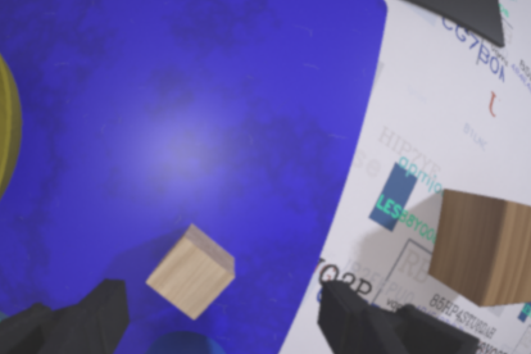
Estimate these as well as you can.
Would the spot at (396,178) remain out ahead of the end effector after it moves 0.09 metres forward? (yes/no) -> No.
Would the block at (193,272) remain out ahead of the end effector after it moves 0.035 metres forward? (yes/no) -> No.
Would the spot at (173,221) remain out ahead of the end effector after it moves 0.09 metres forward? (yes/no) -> No.
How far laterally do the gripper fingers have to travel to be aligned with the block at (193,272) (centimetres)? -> 1.4 to the left
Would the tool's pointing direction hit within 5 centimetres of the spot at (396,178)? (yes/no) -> No.
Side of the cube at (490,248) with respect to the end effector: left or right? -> right
